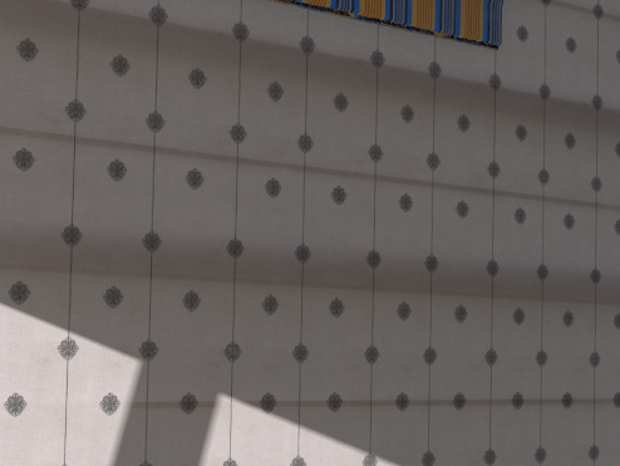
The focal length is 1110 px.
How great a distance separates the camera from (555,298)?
5439 mm

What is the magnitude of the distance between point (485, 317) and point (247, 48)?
164cm

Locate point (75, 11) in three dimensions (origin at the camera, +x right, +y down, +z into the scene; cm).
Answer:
(-88, -83, 448)

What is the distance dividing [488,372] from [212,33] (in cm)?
198

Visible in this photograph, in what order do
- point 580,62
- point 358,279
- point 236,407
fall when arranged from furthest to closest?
point 580,62 > point 358,279 > point 236,407

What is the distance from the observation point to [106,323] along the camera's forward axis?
4403 mm

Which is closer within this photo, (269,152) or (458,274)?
(269,152)

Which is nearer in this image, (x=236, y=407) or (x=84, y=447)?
(x=84, y=447)

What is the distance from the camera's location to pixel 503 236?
532 cm

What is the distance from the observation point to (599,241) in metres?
5.60

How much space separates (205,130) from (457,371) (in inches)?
62.7

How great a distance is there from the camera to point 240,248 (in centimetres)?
469

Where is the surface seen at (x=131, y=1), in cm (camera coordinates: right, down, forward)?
(-69, -90, 458)

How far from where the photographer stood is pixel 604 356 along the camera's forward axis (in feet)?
18.2

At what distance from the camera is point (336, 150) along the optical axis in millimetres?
4942

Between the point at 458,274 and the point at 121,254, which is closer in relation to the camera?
the point at 121,254

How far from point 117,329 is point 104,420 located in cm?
35

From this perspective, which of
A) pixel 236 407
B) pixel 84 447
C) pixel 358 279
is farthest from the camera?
pixel 358 279

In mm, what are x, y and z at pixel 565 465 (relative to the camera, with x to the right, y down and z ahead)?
(1263, 1153, 5376)

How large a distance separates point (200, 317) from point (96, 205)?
59cm

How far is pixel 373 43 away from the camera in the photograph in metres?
5.08

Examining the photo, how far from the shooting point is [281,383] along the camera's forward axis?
471cm

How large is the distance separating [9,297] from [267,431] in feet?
3.81
